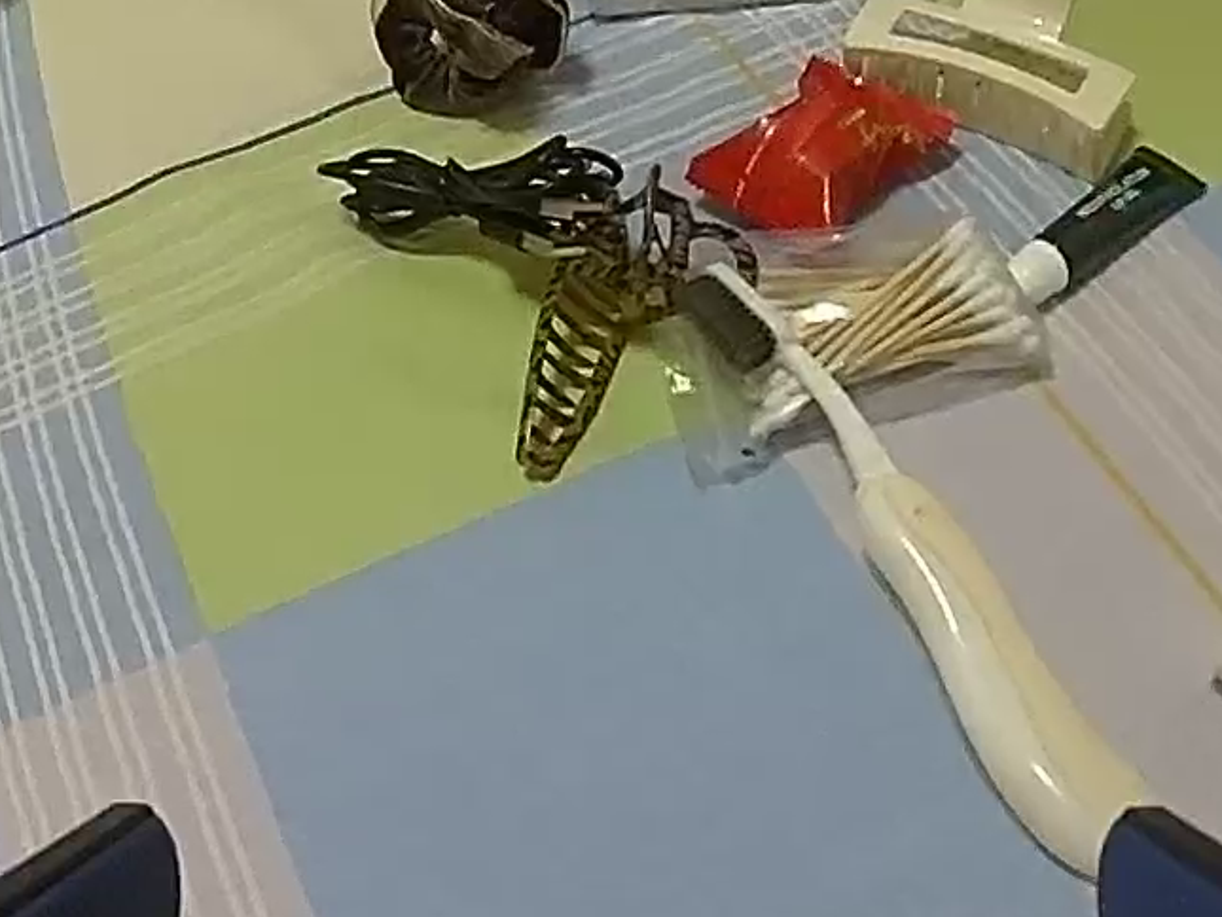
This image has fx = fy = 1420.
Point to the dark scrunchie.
(468, 29)
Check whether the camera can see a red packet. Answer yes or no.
yes
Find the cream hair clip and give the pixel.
(988, 72)
